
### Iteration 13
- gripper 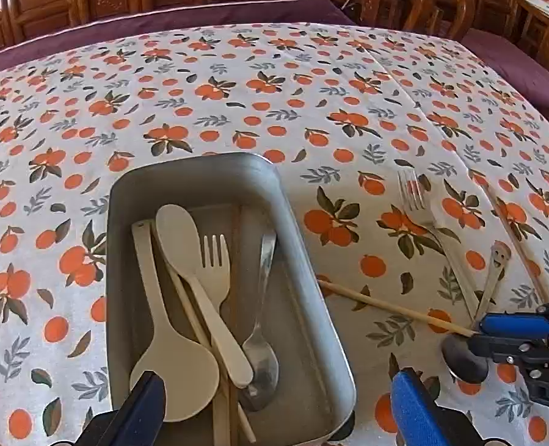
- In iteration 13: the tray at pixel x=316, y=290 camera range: 206 mm

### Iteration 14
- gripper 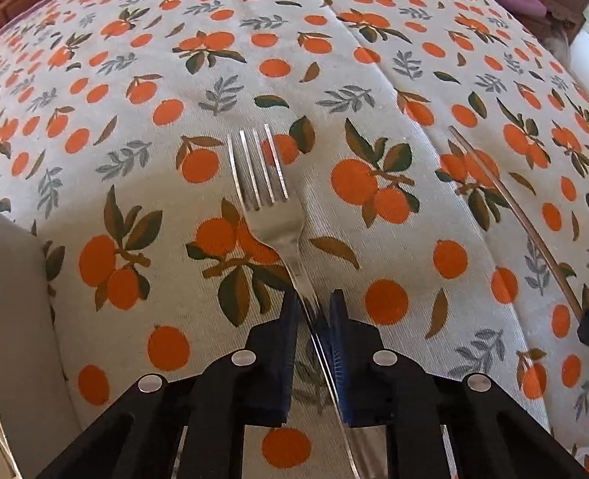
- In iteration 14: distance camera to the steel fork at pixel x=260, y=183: 150 mm
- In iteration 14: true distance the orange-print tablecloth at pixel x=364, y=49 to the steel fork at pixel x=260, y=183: 140 mm
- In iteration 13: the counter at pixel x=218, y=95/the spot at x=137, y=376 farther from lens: the counter at pixel x=218, y=95
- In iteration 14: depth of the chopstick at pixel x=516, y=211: 151 mm
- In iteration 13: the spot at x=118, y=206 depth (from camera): 256 mm
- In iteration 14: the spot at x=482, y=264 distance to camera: 140 mm
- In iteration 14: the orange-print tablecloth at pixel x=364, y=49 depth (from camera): 194 mm
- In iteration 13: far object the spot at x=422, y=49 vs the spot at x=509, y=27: the spot at x=509, y=27
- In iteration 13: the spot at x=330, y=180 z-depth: 351 mm
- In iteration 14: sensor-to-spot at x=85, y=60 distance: 193 mm
